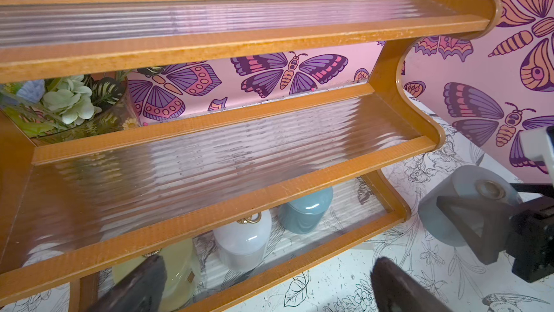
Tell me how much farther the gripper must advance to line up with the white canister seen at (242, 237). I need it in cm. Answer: ~11.8 centimeters
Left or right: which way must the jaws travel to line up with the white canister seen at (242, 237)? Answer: Left
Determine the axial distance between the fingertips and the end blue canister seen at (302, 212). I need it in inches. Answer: ~6.3 inches
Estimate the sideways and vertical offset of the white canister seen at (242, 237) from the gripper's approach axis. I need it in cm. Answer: 3.2 centimeters left and 11.6 centimeters down
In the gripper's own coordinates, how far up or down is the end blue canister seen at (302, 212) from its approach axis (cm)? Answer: 11.8 centimeters down
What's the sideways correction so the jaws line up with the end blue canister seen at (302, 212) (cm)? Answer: 4.4 centimeters right
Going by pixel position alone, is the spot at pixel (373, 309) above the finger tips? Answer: No
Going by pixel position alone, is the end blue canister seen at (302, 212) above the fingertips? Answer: Yes
